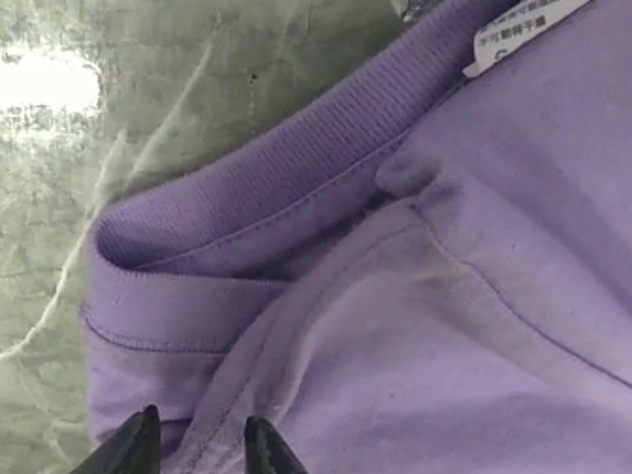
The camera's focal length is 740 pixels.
[request] Estimate the distance from the fingertips to the lavender cloth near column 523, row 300. Roughly is fine.
[reply] ~0.07 m.
